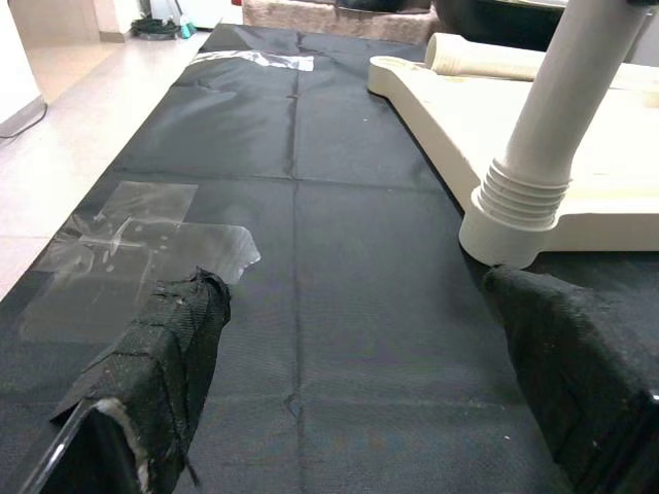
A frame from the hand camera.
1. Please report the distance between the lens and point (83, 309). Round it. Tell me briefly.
The distance between the lens and point (83, 309) is 20 centimeters.
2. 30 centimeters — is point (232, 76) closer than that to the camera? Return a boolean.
false
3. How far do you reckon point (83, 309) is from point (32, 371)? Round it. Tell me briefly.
The segment joining point (83, 309) and point (32, 371) has a length of 4 centimeters.
